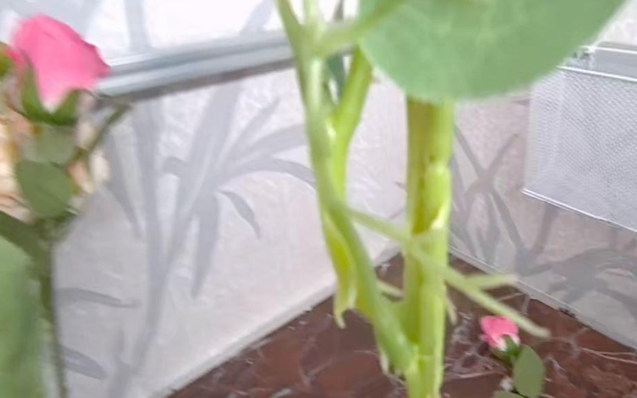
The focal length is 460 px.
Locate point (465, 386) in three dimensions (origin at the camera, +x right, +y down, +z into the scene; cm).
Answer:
(19.9, 23.9, 58.5)

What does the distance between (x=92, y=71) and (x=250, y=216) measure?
0.39m

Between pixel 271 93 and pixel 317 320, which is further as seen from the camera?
pixel 317 320

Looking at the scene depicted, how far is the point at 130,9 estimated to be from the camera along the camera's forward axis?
1.866 ft

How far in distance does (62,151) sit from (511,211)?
67.5 centimetres

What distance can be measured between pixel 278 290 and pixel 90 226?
283 mm

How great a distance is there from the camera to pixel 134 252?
644 millimetres

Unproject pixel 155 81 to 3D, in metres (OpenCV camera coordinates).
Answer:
(-0.164, -0.115, 0.562)

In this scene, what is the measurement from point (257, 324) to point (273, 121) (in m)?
0.30

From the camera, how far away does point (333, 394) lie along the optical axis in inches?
24.41

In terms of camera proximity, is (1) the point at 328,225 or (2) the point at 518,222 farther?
(2) the point at 518,222

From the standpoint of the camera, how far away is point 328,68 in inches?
2.49

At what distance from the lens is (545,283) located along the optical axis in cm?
77.3

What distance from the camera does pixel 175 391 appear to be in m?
0.68

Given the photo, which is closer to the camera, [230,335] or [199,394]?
[199,394]

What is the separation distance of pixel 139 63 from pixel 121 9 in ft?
0.20

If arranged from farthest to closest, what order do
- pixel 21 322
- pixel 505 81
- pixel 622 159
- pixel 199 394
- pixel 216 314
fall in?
pixel 216 314
pixel 199 394
pixel 622 159
pixel 21 322
pixel 505 81

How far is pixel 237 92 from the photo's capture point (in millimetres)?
662

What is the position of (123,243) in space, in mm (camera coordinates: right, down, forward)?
(-226, 54, 635)

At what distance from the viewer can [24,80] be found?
0.34 m

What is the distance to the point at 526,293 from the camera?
2.374 feet

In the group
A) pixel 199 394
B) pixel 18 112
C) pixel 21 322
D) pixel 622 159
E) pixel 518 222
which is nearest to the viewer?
pixel 21 322

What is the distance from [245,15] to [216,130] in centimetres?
14.0
